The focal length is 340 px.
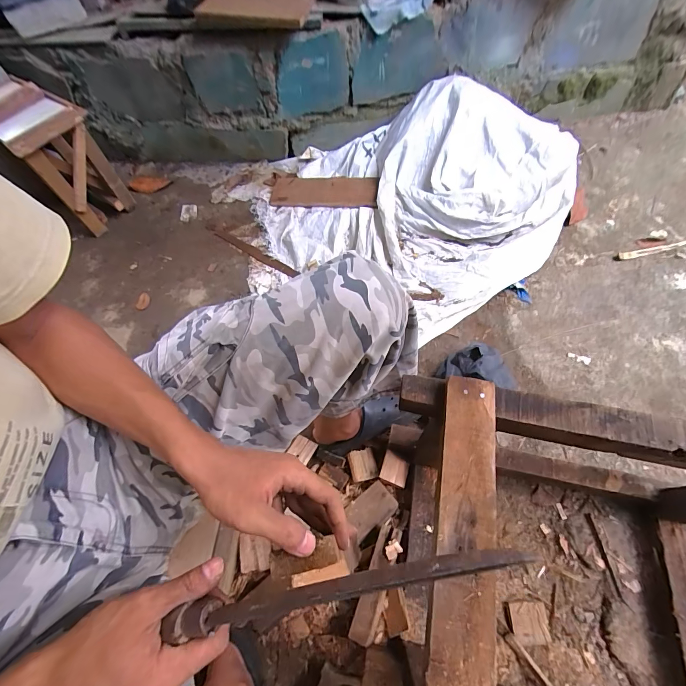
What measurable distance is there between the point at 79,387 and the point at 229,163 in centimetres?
115.4

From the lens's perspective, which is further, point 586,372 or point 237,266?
point 237,266

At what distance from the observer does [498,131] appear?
102.3cm

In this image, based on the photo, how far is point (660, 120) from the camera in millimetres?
1246

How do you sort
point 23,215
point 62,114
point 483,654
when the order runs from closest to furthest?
1. point 23,215
2. point 483,654
3. point 62,114

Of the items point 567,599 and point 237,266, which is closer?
point 567,599

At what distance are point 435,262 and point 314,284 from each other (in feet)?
2.248

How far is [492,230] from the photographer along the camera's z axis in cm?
92.0

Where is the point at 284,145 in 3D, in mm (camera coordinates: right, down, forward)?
(-204, -690, 1176)

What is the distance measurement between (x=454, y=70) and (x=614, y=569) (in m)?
1.384

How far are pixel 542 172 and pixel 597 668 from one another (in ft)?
3.794

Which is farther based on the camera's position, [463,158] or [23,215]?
[463,158]

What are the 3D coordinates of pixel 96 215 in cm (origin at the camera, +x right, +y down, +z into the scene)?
(-78.5, -40.6, 107.1)

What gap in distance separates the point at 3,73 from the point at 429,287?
1430mm

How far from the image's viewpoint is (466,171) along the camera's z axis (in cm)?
106.4

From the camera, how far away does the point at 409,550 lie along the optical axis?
2.039 ft

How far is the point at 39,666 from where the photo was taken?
22.9 cm

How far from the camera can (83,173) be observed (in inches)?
39.34

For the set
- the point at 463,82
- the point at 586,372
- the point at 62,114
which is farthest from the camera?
the point at 463,82

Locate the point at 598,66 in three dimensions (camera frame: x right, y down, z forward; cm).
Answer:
(87.1, -94.4, 114.7)

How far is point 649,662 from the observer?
21.81 inches

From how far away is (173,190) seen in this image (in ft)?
3.883

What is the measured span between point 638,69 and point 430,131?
31.96 inches
